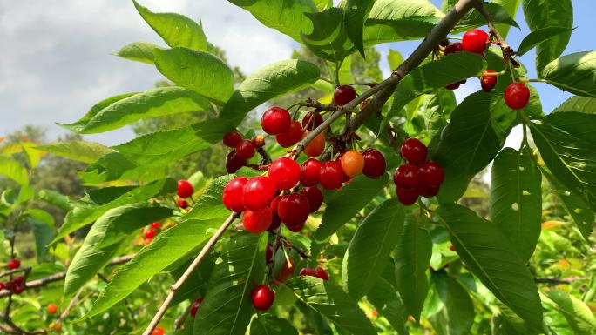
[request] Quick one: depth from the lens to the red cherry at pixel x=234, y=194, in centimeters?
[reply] 35.6cm
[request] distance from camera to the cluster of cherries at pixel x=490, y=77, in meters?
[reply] 0.386m
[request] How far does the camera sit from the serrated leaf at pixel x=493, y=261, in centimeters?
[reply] 38.7cm
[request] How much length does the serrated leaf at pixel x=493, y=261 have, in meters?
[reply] 0.101m
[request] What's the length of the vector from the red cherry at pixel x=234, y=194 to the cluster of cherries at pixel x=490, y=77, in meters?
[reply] 0.184m
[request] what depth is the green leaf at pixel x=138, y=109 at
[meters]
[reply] 0.434m
